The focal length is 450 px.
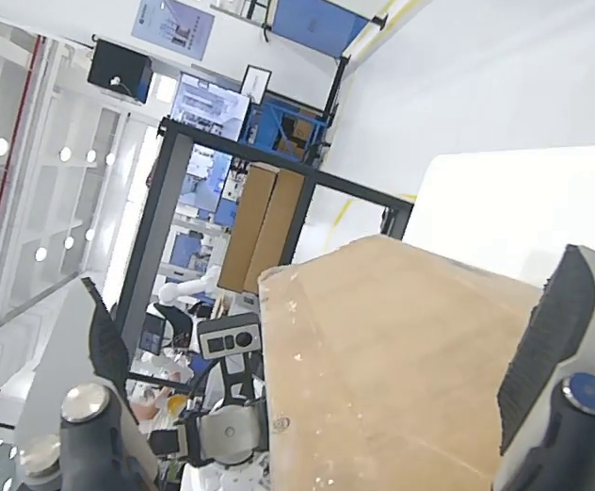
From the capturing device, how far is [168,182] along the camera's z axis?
1.063 metres

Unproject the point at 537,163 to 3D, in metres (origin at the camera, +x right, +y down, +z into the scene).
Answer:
(0.254, -0.081, 0.461)

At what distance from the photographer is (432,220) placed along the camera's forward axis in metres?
0.681

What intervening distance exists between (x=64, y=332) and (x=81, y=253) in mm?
7071

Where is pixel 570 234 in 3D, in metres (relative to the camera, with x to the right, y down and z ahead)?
(0.243, -0.005, 0.385)

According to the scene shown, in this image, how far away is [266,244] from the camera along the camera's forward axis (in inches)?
40.66

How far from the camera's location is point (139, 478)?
0.074m

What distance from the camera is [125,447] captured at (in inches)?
3.07

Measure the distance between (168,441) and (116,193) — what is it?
21.308ft

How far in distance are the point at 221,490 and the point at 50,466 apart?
0.532 metres

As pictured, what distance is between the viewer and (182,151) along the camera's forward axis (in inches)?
42.46

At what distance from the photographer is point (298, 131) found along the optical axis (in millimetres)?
3859

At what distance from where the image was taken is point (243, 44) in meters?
3.769

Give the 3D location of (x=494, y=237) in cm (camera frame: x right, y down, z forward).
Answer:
(22.4, -0.2, 50.3)

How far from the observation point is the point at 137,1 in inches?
146.49
